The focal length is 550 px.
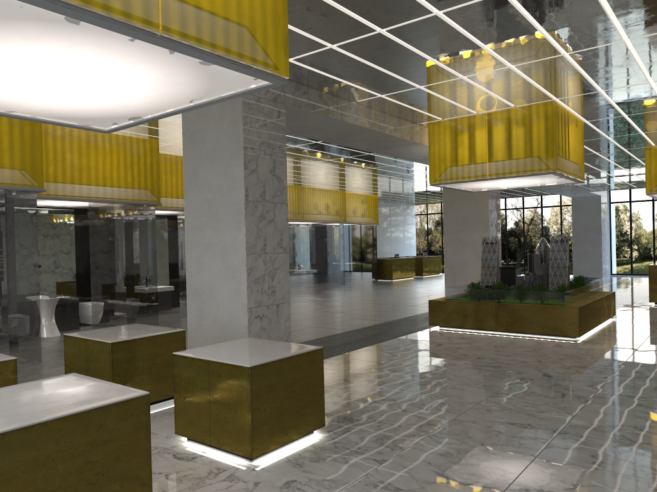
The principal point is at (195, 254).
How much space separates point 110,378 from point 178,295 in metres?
15.6

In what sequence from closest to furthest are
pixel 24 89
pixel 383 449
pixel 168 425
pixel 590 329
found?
pixel 24 89 < pixel 383 449 < pixel 168 425 < pixel 590 329

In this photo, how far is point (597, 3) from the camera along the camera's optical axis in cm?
791

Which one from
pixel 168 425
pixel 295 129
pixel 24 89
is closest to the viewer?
pixel 24 89

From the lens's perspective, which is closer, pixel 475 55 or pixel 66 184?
pixel 475 55

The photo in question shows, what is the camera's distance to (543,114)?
532 inches

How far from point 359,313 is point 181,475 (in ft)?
49.9

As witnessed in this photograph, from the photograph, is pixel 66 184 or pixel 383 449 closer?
pixel 383 449

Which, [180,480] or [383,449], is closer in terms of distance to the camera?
[180,480]

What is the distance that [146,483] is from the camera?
5071 millimetres

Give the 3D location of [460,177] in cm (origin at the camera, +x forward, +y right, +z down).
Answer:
(1491, 722, -211)

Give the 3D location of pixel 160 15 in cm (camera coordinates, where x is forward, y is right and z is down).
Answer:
(429, -27, -188)

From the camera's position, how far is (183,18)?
446 centimetres

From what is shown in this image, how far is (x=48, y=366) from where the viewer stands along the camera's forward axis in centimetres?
1196

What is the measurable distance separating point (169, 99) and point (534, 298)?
12.7 m

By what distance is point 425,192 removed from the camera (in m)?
36.4

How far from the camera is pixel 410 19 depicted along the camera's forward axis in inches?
328

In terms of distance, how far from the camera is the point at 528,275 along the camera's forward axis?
52.4 feet

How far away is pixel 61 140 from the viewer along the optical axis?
14447 millimetres

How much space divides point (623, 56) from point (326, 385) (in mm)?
8314

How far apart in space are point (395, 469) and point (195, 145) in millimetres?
7094

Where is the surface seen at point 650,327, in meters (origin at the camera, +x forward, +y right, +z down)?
(15.22, 12.64, 2.04)

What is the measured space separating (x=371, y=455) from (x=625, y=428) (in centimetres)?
361
